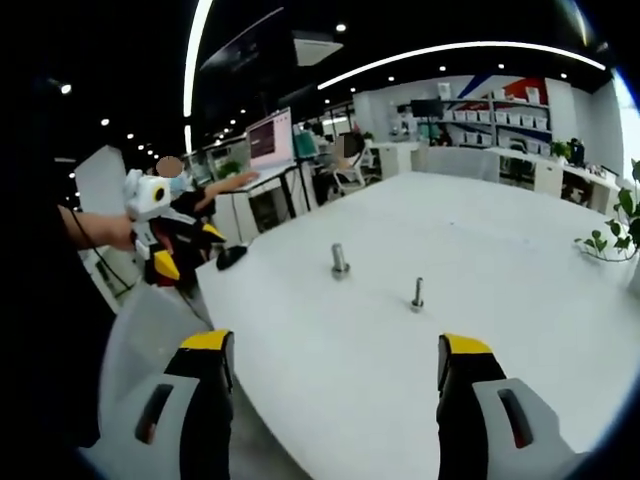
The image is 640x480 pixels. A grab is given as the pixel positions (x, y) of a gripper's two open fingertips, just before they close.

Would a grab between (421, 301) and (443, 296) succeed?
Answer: No

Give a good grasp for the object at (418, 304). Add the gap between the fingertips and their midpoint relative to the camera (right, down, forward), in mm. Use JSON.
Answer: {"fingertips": [[407, 288], [431, 302]], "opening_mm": 47, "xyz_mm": [133, 74, 284]}

